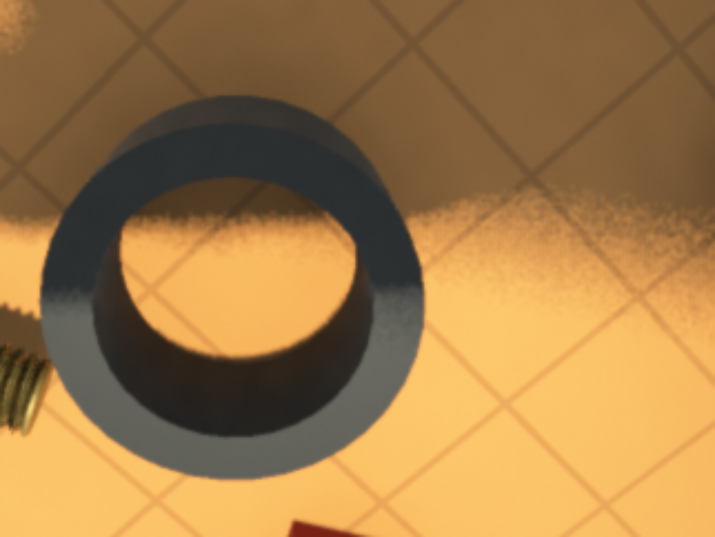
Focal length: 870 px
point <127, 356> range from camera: 251mm
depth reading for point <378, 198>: 226mm
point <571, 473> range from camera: 317mm
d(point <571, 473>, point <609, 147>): 117mm
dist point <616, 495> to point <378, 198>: 163mm
